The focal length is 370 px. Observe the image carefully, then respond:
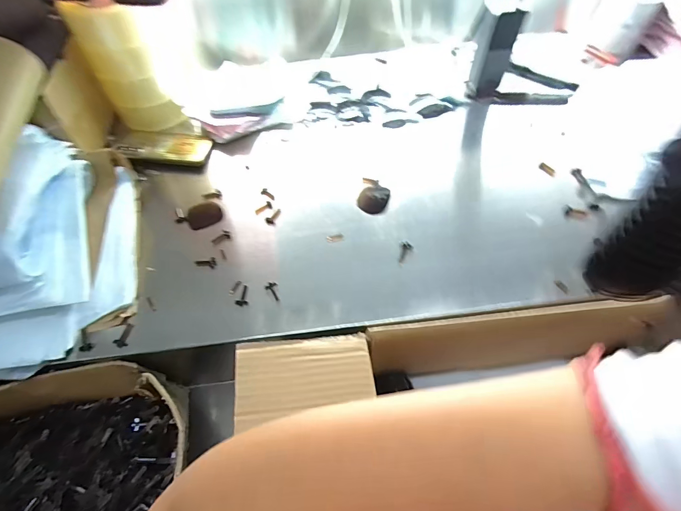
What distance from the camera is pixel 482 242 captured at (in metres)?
0.505

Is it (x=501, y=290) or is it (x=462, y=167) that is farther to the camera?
(x=462, y=167)

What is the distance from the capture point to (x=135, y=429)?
45.0cm

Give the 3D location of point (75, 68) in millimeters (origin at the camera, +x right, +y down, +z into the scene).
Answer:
(-420, -294, 604)

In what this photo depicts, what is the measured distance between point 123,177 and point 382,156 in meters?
0.408

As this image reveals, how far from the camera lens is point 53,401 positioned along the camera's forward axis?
1.546 feet

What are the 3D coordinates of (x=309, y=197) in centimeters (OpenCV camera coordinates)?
(-4.7, -8.6, 56.9)

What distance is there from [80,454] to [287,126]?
576 millimetres

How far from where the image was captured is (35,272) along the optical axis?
407 millimetres

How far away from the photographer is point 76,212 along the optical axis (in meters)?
0.482

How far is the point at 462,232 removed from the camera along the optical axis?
51.7cm

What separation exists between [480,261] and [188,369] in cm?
43.5

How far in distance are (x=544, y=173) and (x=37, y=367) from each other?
2.389ft

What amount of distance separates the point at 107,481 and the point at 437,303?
45.2 centimetres

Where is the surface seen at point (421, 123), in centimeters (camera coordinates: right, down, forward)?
(13.8, -22.5, 66.0)

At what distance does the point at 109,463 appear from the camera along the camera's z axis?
0.424 meters

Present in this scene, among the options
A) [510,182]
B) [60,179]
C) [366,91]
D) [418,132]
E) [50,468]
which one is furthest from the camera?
[366,91]

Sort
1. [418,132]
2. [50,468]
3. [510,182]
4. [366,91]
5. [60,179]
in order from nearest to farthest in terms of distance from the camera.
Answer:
[50,468], [60,179], [510,182], [418,132], [366,91]

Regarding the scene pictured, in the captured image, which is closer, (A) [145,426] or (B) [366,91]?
(A) [145,426]

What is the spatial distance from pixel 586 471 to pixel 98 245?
0.579 meters

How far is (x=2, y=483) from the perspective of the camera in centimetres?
40.1

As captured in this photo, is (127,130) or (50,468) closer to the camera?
(50,468)

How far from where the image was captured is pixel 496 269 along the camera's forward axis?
484mm
